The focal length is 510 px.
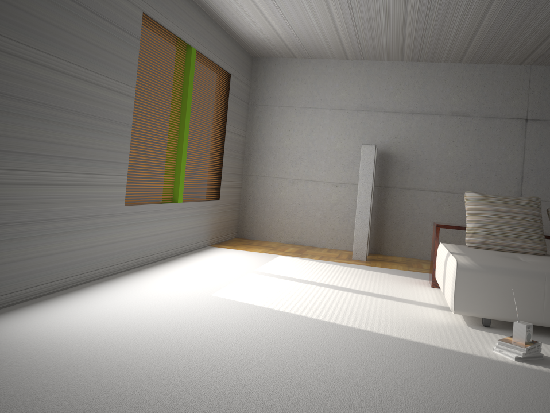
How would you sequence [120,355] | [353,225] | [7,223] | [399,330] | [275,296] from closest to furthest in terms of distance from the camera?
[120,355] → [7,223] → [399,330] → [275,296] → [353,225]

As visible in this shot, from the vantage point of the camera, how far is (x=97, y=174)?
4482 mm

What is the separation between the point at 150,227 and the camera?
18.3ft

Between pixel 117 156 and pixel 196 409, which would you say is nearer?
pixel 196 409

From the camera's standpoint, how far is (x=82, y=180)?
4278 millimetres

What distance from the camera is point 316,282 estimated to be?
18.0 feet

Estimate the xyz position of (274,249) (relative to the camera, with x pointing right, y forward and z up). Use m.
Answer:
(0.00, 7.81, -0.64)

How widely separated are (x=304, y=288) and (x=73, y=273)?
7.12 ft

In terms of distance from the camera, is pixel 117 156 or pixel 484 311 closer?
pixel 484 311

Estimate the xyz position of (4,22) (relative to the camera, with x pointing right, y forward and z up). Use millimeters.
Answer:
(-1769, 3235, 1199)

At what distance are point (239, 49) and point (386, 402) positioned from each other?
6416 mm

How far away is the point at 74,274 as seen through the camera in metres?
4.34

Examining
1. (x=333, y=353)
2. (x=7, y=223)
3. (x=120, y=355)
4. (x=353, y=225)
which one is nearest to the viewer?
(x=120, y=355)

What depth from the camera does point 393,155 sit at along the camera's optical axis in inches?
322

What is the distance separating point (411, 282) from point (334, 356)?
10.0 feet

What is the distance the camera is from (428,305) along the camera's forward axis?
485 centimetres

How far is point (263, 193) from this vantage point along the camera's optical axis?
8683mm

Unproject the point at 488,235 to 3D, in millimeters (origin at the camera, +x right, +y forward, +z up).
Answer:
(2232, 5337, -302)

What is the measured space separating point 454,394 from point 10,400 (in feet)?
7.12

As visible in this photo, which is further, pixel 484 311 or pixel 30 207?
pixel 484 311

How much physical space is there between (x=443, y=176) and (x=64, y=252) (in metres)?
5.88

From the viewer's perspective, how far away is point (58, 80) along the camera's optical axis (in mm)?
3818

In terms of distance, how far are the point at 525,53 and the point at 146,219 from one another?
5.65 metres
